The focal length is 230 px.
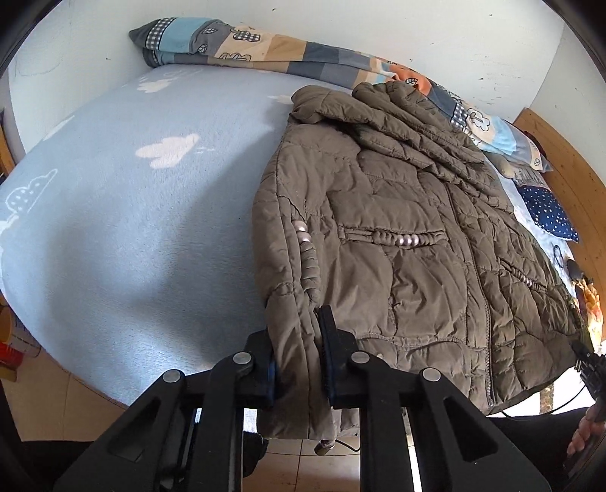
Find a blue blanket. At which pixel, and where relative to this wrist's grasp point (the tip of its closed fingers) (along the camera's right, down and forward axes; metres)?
(133, 227), offset (-0.166, -0.060, 0.055)

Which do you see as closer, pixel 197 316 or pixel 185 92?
pixel 197 316

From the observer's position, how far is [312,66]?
56.4 centimetres

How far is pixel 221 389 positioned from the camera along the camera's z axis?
0.201 feet

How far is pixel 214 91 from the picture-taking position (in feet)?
1.334

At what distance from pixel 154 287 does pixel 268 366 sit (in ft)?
0.453

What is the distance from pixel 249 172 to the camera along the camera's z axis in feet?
0.852

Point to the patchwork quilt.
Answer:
[265, 45]

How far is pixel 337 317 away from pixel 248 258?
9.2 cm

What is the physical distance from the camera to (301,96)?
31.9cm

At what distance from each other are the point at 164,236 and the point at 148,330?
0.088m

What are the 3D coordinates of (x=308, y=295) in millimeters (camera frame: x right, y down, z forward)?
(3, 22, 120)

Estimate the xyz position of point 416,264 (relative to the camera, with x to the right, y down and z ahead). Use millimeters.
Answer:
(100, 10, 187)

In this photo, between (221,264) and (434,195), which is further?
(434,195)

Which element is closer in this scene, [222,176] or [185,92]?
[222,176]

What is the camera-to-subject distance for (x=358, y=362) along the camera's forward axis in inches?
2.96

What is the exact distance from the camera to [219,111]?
1.129ft

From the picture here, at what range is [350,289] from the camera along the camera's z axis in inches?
6.36

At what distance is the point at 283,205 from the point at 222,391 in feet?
0.417
